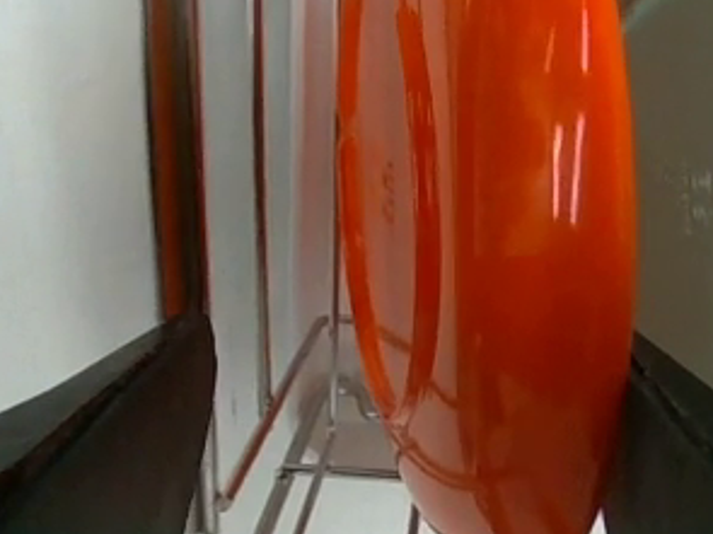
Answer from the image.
<question>depth check: the spot at pixel <225, 274> beyond the spot at pixel <665, 199>?</question>
<answer>Yes</answer>
<question>distance from camera to the spot at pixel <112, 76>? Use m. Round it. Tell me briefly.</question>
<answer>About 0.29 metres.</answer>
<question>How far away does the spot at pixel <204, 486> sit from the point where this was shot? Use m. Round it. Answer in a sentence.</question>
<answer>The camera is 0.17 metres from the spot at pixel <204, 486>.</answer>
<question>I'm checking: the spot at pixel <22, 288> further than 0.6 metres from the camera?</question>
<answer>No</answer>
<question>Using depth, how far is the spot at pixel <665, 199> from the spot at pixel <22, 288>? Use m. Round it. Tell me briefly.</question>
<answer>0.22 metres or so.</answer>
<question>Looking at this photo, what's the depth of the spot at pixel <656, 511>? Use m. Round it. Answer in a sentence.</question>
<answer>It's about 0.10 metres away.</answer>
<question>Less than 0.05 metres between the lens and the spot at pixel <68, 402>?</question>
<answer>No</answer>
